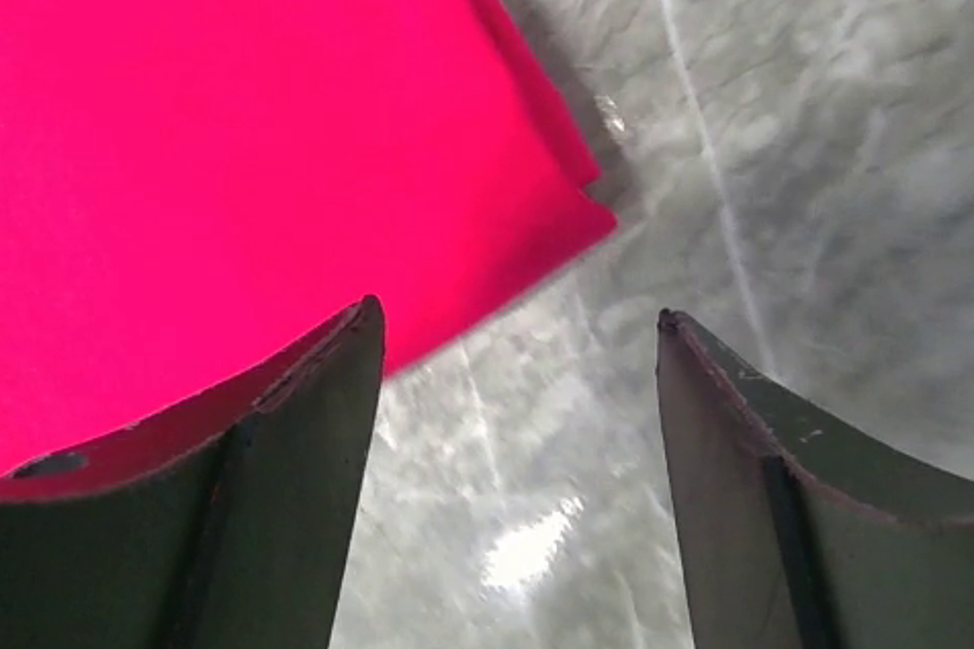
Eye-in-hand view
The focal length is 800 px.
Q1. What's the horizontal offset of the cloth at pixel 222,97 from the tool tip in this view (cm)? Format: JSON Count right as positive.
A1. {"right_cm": -7.7}

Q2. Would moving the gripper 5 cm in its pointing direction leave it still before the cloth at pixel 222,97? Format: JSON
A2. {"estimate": true}

